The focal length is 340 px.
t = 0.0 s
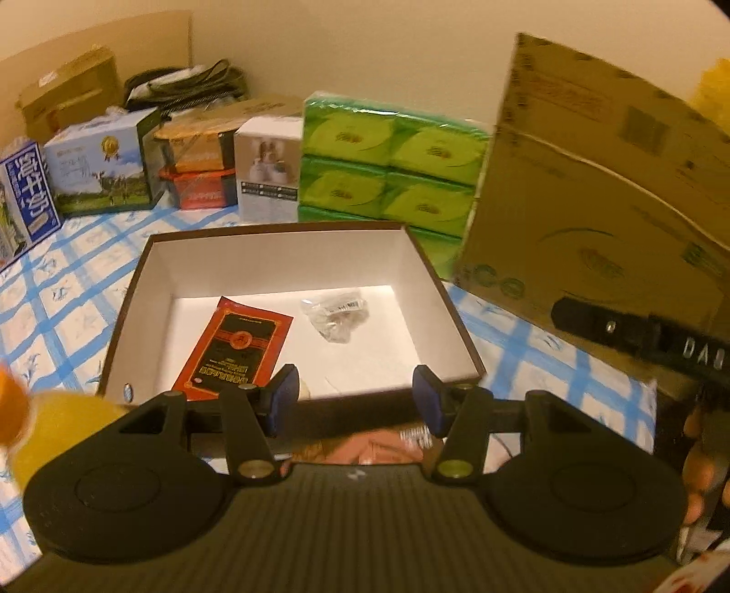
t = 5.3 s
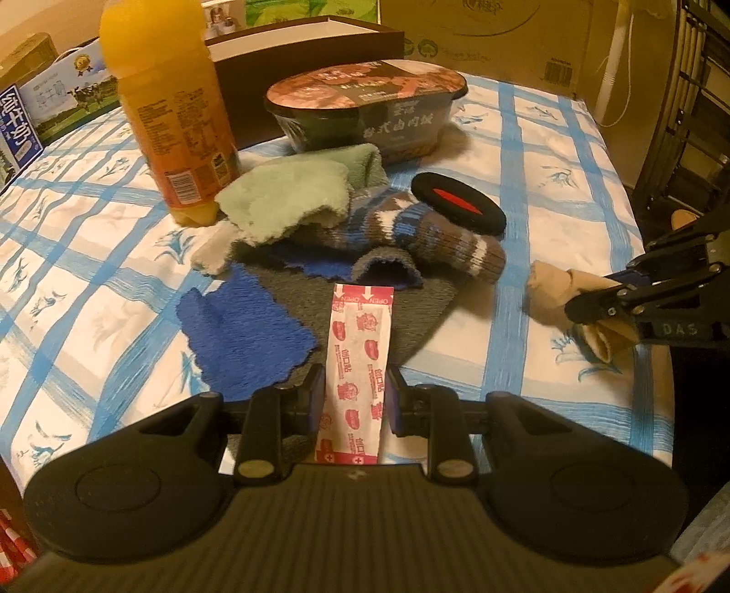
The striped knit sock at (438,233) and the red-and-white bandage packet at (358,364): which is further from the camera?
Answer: The striped knit sock.
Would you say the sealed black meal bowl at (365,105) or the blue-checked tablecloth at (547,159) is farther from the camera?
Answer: The blue-checked tablecloth.
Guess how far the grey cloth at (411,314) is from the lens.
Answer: 8.1 inches.
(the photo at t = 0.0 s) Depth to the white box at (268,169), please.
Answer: 21.2 inches.
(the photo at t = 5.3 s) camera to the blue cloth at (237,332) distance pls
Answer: 8.1 inches.
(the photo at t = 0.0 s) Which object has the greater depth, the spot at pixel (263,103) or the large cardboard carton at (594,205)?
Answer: The spot at pixel (263,103).
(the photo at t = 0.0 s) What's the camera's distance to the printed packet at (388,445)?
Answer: 10.2 inches.
